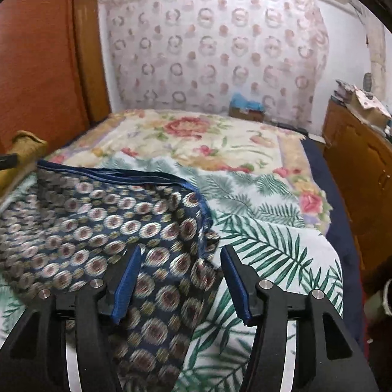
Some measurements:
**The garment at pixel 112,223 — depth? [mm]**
164 millimeters.

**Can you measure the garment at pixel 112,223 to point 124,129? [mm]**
992 millimeters.

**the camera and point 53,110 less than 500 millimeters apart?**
No.

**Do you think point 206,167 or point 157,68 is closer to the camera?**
Point 206,167.

